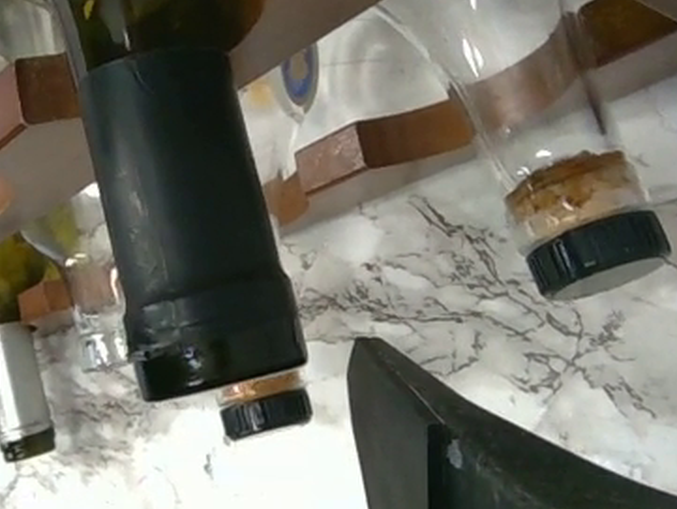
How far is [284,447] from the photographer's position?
0.32 meters

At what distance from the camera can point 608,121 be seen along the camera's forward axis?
20.0 cm

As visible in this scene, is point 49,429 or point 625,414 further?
point 49,429

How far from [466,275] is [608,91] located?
75 mm

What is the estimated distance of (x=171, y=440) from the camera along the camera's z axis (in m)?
0.37

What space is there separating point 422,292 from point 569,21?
10.5 cm

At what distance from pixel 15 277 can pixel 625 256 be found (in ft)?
0.96

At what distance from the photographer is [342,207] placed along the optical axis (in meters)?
0.29

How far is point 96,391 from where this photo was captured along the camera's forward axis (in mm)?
406

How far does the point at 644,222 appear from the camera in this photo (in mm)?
184

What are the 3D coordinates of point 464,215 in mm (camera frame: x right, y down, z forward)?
(39, -13, 270)

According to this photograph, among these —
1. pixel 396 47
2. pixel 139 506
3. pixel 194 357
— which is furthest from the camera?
pixel 139 506

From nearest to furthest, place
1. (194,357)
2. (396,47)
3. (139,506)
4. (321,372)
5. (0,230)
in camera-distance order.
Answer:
(194,357) → (0,230) → (396,47) → (321,372) → (139,506)

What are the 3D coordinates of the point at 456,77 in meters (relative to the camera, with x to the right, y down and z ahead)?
(0.029, -0.045, 0.213)

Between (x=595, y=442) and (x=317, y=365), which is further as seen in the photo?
(x=317, y=365)

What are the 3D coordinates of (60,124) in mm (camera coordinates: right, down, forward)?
(-59, -28, 167)

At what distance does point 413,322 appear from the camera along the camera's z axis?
0.926 ft

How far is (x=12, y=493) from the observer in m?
0.47

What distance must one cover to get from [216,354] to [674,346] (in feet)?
0.48

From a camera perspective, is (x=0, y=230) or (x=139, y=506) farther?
(x=139, y=506)

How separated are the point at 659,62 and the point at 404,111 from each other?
7.1 centimetres

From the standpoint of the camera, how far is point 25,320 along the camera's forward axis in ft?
1.24

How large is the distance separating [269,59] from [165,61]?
0.02 m
